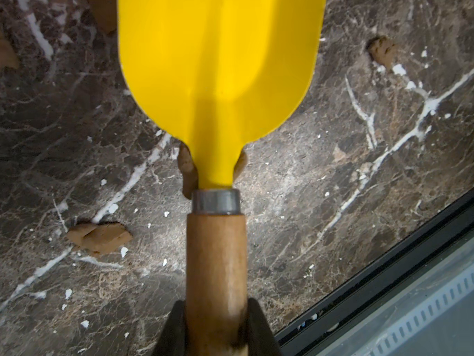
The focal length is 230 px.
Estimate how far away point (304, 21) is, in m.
0.085
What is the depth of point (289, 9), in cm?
8.6
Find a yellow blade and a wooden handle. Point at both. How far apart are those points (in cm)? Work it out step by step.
Yellow blade: at (220, 38), depth ~ 8.8 cm
Wooden handle: at (215, 308), depth ~ 7.3 cm
Gap in the image plane ~ 8.7 cm
Depth gap = 8.8 - 7.3 = 1.5 cm
Distance = sqrt(gap in the image plane**2 + depth gap**2) = sqrt(8.7**2 + 1.5**2) = 8.8 cm
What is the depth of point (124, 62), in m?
0.078
